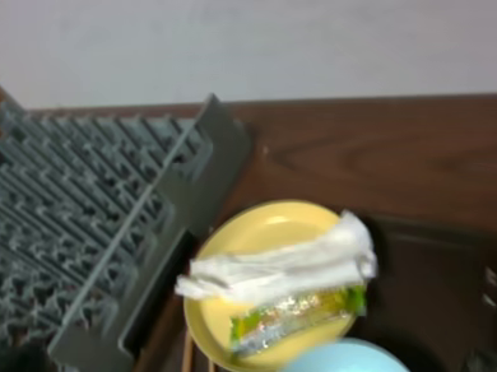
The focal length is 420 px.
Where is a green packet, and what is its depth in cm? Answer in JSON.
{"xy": [277, 319], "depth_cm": 37.5}
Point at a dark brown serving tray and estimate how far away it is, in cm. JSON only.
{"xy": [441, 293], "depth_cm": 35.0}
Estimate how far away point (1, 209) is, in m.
0.684
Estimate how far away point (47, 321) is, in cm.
49.7
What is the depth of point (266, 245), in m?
0.449
